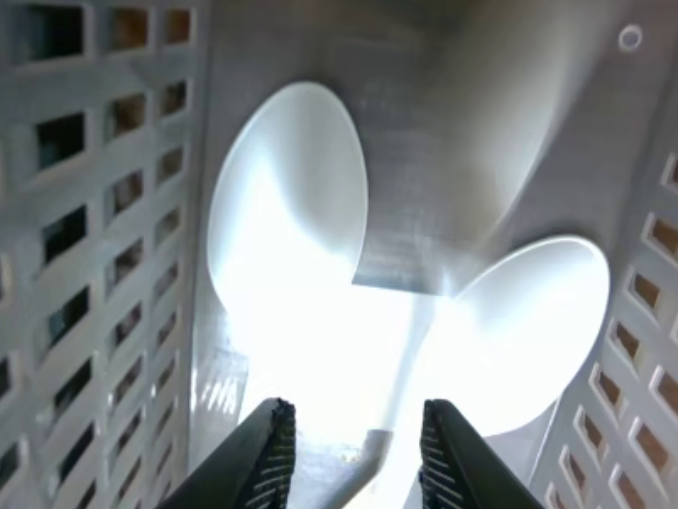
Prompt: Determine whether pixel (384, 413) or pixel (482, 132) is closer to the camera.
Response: pixel (482, 132)

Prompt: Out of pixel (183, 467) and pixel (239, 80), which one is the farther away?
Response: pixel (183, 467)

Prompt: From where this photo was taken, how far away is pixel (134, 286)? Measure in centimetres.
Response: 10.7 centimetres

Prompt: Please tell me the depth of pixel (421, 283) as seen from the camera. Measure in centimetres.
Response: 14.0 centimetres

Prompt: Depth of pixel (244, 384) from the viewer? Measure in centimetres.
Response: 15.0 centimetres

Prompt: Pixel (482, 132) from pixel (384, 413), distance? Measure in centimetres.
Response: 8.0 centimetres

